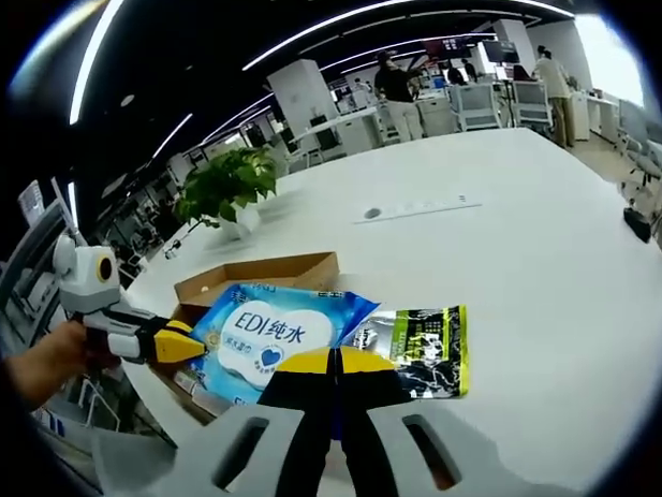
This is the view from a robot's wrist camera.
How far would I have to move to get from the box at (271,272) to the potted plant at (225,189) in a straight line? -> 34.1 cm
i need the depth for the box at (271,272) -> 44.3 cm
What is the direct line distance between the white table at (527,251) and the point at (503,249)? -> 4.4 cm
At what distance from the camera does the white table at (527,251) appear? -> 25.7 cm
